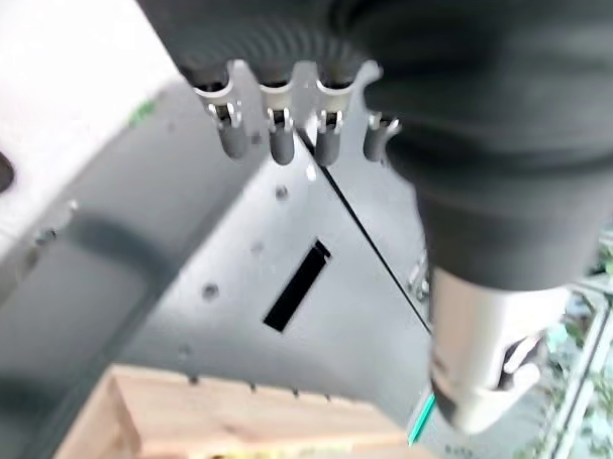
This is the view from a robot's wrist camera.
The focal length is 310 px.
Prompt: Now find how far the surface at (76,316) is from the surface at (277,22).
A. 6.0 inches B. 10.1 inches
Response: B.

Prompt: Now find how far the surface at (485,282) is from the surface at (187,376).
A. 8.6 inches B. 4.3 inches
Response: A.

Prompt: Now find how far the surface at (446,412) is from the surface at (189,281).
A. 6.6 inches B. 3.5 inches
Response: A.

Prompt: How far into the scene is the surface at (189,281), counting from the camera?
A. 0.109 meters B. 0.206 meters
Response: B.

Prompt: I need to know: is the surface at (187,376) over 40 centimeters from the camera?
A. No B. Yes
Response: A.

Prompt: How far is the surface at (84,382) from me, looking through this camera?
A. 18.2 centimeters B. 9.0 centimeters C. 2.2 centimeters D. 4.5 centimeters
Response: A.

